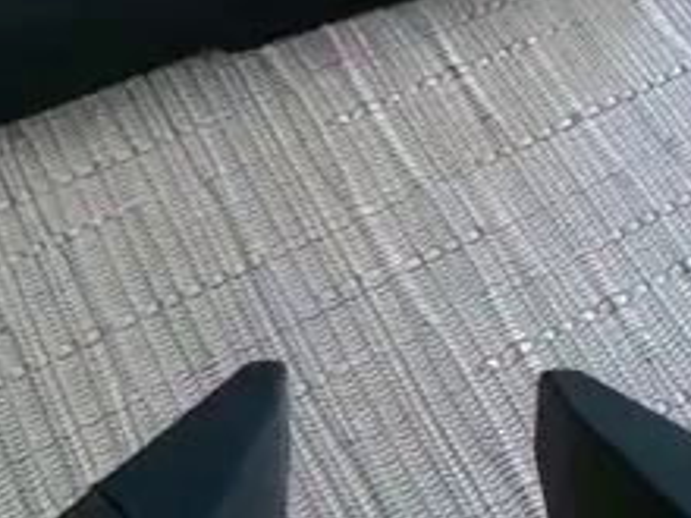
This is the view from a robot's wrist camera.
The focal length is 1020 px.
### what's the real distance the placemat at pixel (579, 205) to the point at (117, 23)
9.2 centimeters

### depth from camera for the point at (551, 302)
18.2 centimeters

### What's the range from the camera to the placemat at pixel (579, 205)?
19.1 centimeters

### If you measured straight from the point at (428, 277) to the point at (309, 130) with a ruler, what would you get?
3.7 centimeters

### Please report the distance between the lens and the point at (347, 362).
17.5 centimeters

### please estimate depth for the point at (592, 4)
21.3 centimeters

